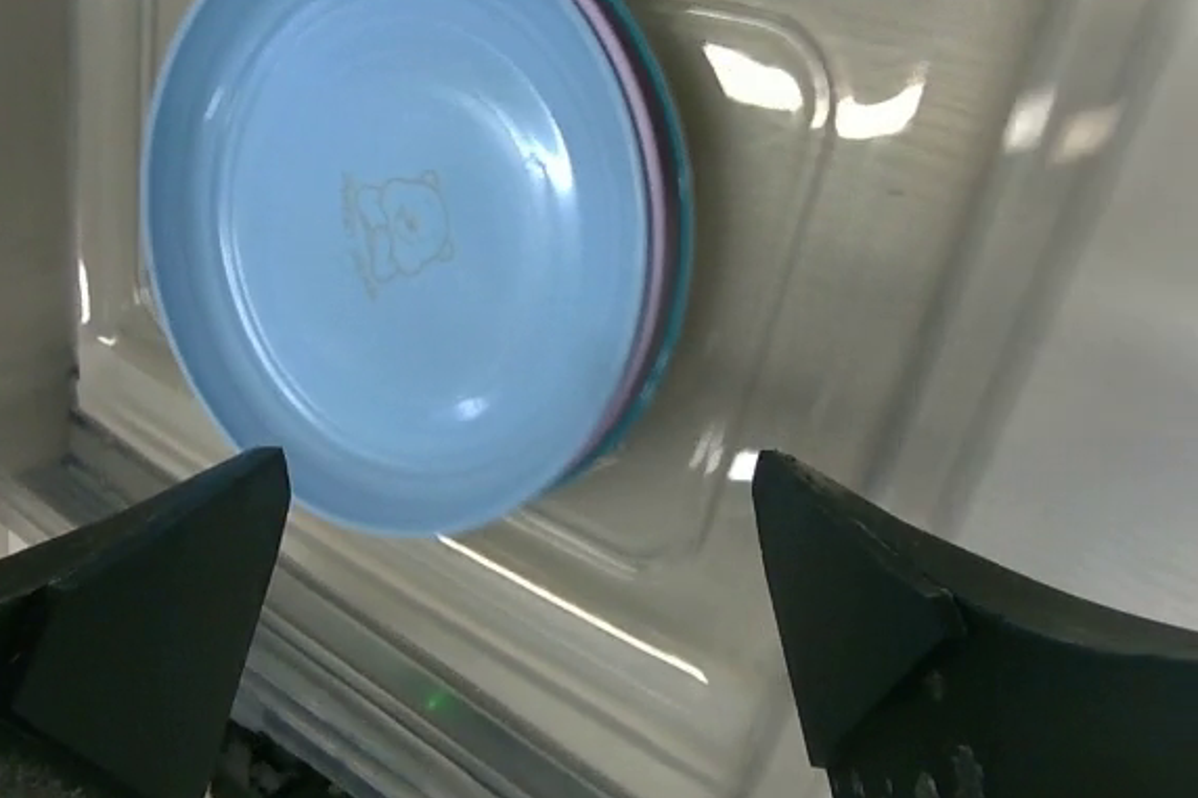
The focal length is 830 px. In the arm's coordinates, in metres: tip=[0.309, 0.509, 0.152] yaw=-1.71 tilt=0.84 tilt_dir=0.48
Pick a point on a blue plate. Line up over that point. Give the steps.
Blue plate: at (396, 187)
Where the gripper would land: (757, 352)
Error right in the picture ≈ -0.114 m
Error up in the picture ≈ 0.049 m
Picture right, in the arm's axes = (cos(yaw), sin(yaw)) = (cos(-1.71), sin(-1.71)) = (-0.139, -0.990)
Picture up, in the arm's axes = (-sin(yaw), cos(yaw)) = (0.990, -0.139)
Move = error right · picture right + error up · picture up = -0.114 · (-0.139, -0.990) + 0.049 · (0.990, -0.139) = (0.064, 0.106) m
Target = tip + move = (0.309, 0.509) + (0.064, 0.106) = (0.373, 0.615) m
Length of the move = √(0.064² + 0.106²) = 0.124 m
Lined up before the move (within 0.02 m)? 0.124 ≥ 0.02, so no
